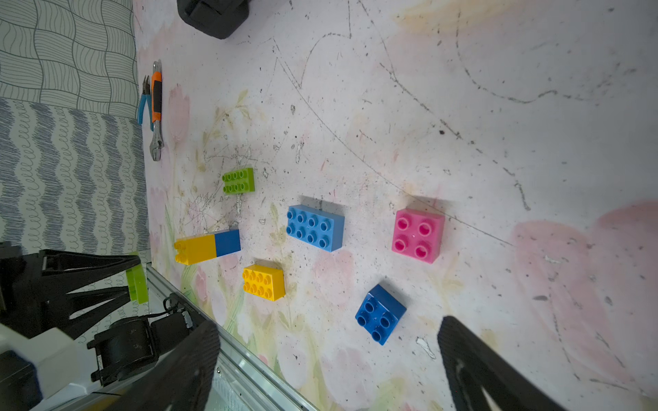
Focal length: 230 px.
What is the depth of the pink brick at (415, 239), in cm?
16.1
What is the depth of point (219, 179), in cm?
38.7
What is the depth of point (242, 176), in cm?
32.3
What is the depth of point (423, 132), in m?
0.18
